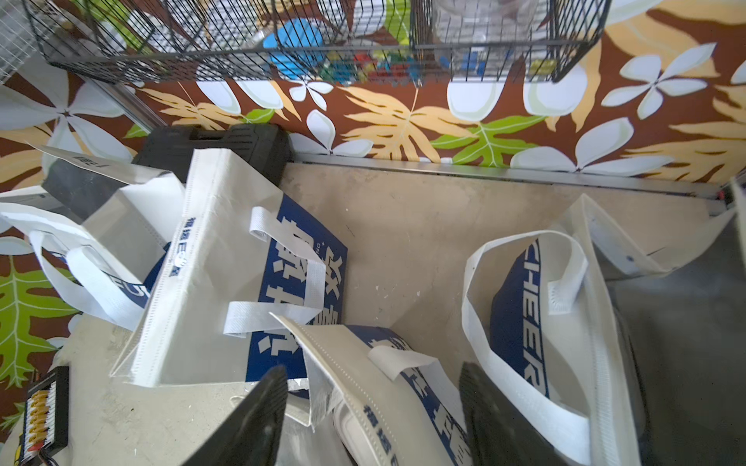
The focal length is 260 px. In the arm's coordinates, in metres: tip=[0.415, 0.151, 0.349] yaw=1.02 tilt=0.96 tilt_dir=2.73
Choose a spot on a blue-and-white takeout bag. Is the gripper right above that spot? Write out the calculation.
Blue-and-white takeout bag: pixel (255, 259)
Going straight down, the gripper lands at: (417, 380)
Offset right in the image ≈ -0.147 m
Offset up in the image ≈ 0.101 m
Image right, in the arm's axes = (cos(yaw), sin(yaw)) = (cos(1.02), sin(1.02)) = (0.523, 0.852)
Image up, in the arm's axes = (-sin(yaw), cos(yaw)) = (-0.852, 0.523)
Move = offset right · image right + offset up · image up = -0.147 · (0.523, 0.852) + 0.101 · (-0.852, 0.523) = (-0.163, -0.072) m
Goal = tip + move = (0.415, 0.151) + (-0.163, -0.072) = (0.252, 0.079) m
Length of the move = √((-0.163)² + (-0.072)²) = 0.178 m
Lined up (within 0.02 m)? 0.178 ≥ 0.02, so no
